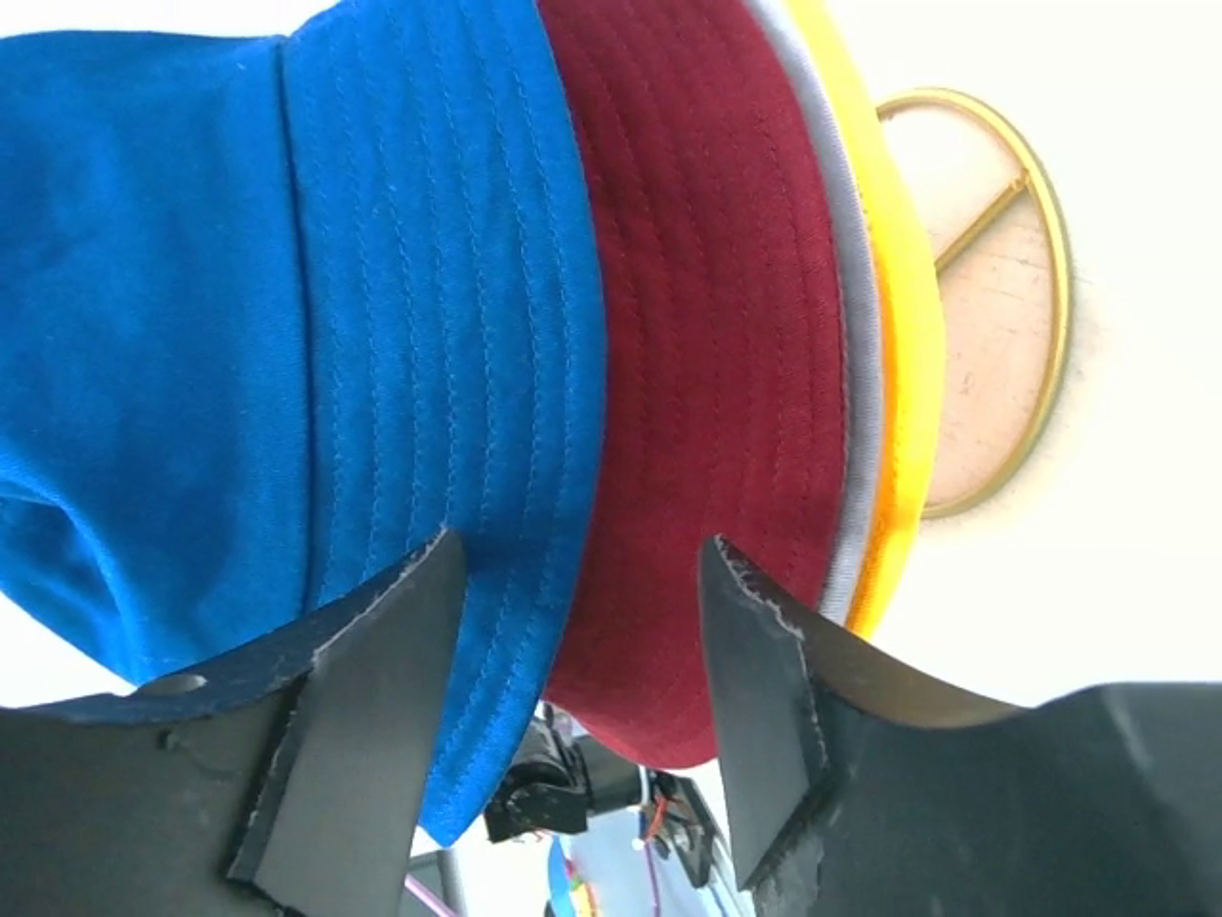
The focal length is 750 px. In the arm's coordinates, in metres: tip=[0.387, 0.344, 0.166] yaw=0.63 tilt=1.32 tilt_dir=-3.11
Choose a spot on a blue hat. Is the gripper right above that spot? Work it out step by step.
Blue hat: pixel (302, 342)
Where the gripper would land: (618, 548)
Gap right in the picture ~ -0.006 m
Gap up in the picture ~ 0.043 m
Picture right, in the arm's axes = (cos(yaw), sin(yaw)) = (cos(0.63), sin(0.63)) = (0.808, 0.589)
Picture up, in the arm's axes = (-sin(yaw), cos(yaw)) = (-0.589, 0.808)
Move = gap right * picture right + gap up * picture up = -0.006 * (0.808, 0.589) + 0.043 * (-0.589, 0.808) = (-0.030, 0.031) m
New position = tip + move = (0.387, 0.344) + (-0.030, 0.031) = (0.357, 0.375) m
Length of the move = sqrt((-0.030)**2 + 0.031**2) = 0.043 m
Lined up (within 0.02 m)? 0.043 >= 0.02, so no
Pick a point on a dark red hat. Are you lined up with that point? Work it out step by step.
Dark red hat: pixel (694, 138)
Where the gripper would land: (618, 548)
Gap right in the picture ~ -0.009 m, after correcting for the viewing angle (in raw pixels, the point is right of the landing spot)
Gap up in the picture ~ 0.078 m
Picture right, in the arm's axes = (cos(yaw), sin(yaw)) = (cos(0.63), sin(0.63)) = (0.808, 0.589)
Picture up, in the arm's axes = (-sin(yaw), cos(yaw)) = (-0.589, 0.808)
Move = gap right * picture right + gap up * picture up = -0.009 * (0.808, 0.589) + 0.078 * (-0.589, 0.808) = (-0.053, 0.058) m
New position = tip + move = (0.387, 0.344) + (-0.053, 0.058) = (0.334, 0.402) m
Length of the move = sqrt((-0.053)**2 + 0.058**2) = 0.079 m
Lined up (within 0.02 m)? 0.079 >= 0.02, so no
